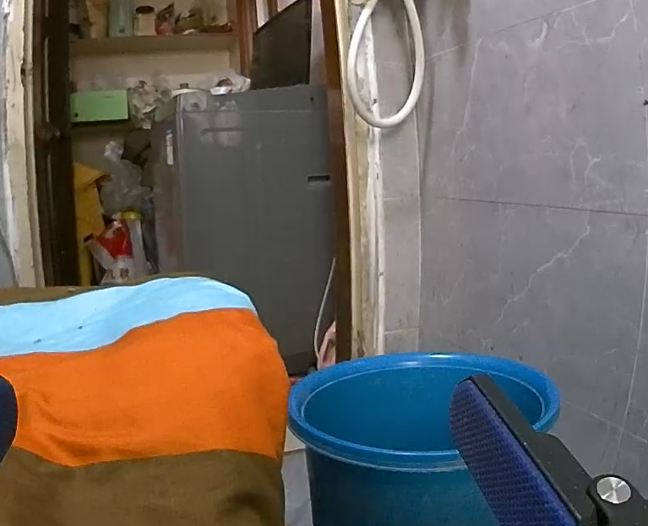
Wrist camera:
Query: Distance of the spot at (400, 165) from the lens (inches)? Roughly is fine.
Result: approx. 44 inches
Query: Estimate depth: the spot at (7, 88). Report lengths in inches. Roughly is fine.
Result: approx. 32 inches
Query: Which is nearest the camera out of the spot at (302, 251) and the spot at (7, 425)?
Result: the spot at (7, 425)
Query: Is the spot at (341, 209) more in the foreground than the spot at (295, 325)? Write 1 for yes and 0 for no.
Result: 1
